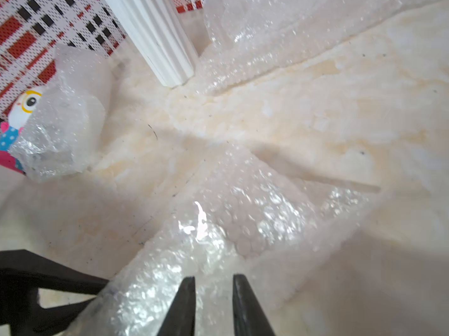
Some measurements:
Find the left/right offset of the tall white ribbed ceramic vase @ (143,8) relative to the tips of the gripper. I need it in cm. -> Should be 9 cm left.
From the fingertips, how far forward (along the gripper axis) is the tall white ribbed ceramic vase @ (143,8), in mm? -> The tall white ribbed ceramic vase @ (143,8): 277 mm.
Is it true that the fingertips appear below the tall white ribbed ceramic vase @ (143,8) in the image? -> Yes.
